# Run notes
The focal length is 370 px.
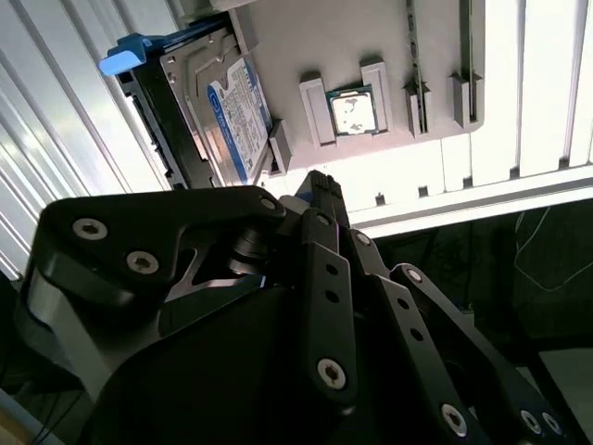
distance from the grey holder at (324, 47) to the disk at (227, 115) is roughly 0.116 metres
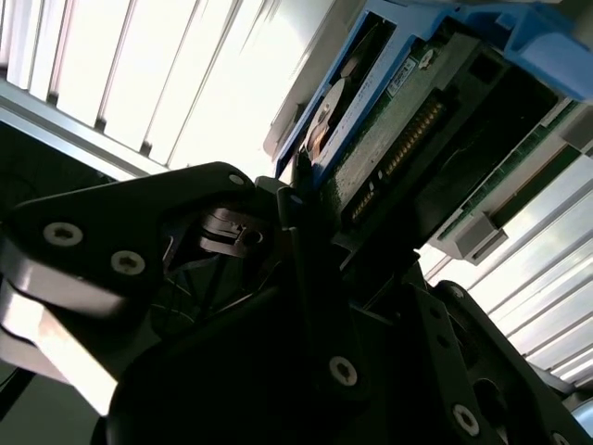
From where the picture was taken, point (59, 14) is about 0.254 metres away.
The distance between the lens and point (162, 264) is 0.074 metres.
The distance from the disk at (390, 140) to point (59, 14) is 0.272 metres.
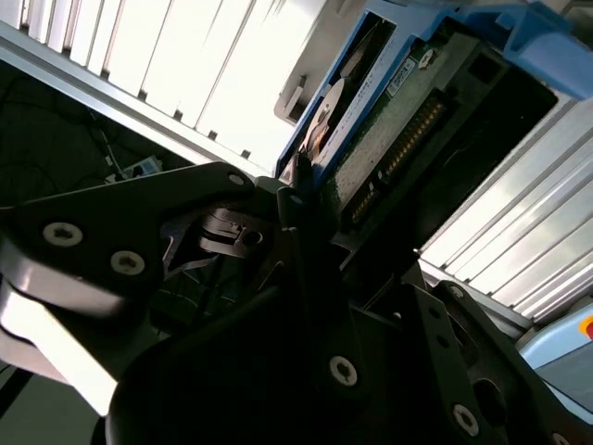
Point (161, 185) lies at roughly 0.094 metres from the camera.
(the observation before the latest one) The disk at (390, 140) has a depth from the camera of 0.104 metres.
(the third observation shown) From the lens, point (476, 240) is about 0.434 metres away.
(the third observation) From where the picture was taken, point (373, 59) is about 0.145 metres away.
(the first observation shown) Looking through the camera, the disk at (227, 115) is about 0.204 metres away.
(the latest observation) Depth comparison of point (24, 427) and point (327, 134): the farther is point (24, 427).
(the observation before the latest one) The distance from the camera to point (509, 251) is 0.329 metres.
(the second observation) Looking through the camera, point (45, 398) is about 1.312 metres away.
